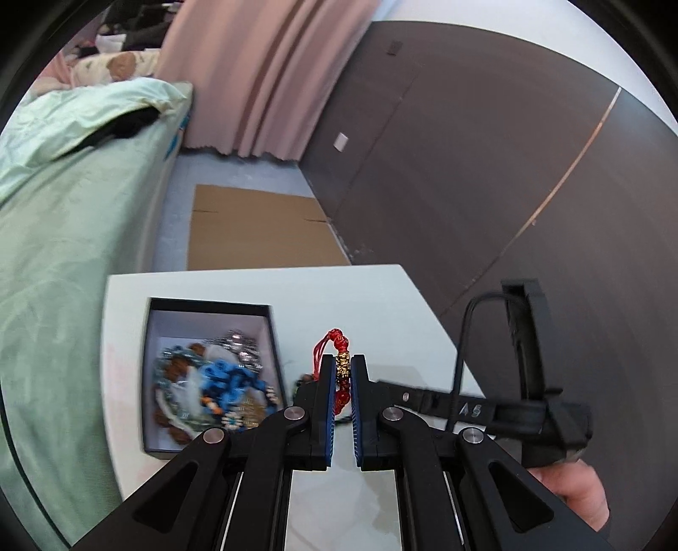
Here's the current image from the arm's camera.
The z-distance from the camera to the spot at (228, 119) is 111.3 centimetres.
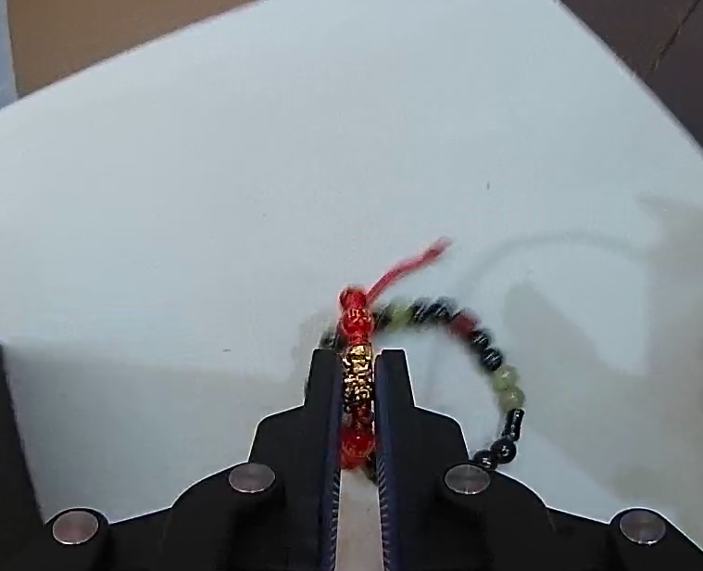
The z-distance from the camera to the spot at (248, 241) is 18.4 centimetres.
